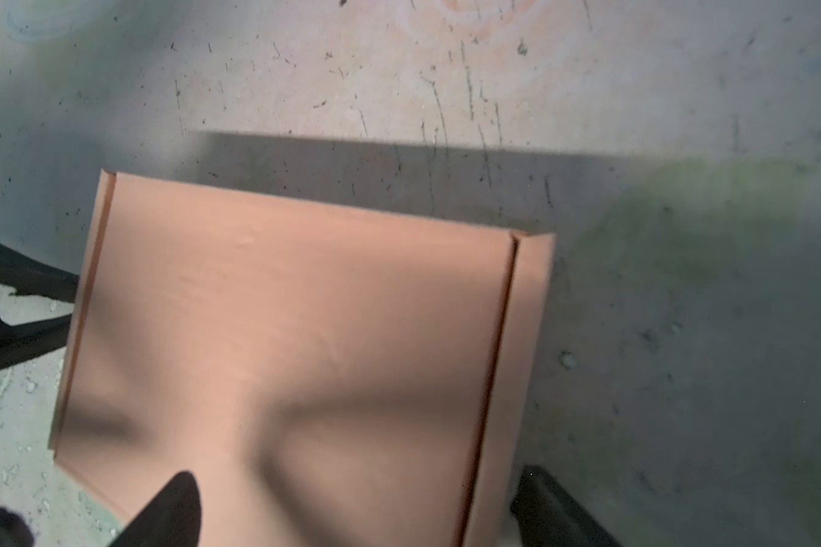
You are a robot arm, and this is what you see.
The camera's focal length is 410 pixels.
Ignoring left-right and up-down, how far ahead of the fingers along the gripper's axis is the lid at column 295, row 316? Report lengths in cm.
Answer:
2.8 centimeters.
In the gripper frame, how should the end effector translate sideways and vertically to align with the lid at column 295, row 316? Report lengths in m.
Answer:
Left: 0.013 meters, up: 0.025 meters.
